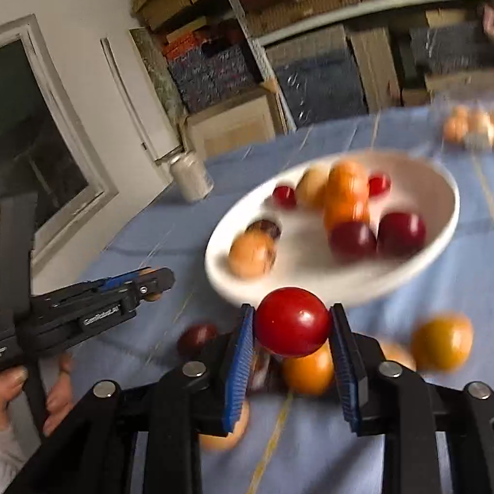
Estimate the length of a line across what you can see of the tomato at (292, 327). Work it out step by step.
Real size ≈ 2.9 cm
Endpoints: (292, 287), (292, 356)
Size in the image = 356 − 287 = 69 px
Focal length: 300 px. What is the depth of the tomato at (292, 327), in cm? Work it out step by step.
Depth = focal length × real size / size in the image = 300 × 2.9 / 69 = 12.6 cm
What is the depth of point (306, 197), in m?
0.337
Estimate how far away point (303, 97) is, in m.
1.334
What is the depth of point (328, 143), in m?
0.545
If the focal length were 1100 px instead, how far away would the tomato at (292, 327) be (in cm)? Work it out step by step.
Depth = focal length × real size / size in the image = 1100 × 2.9 / 69 = 46.2 cm
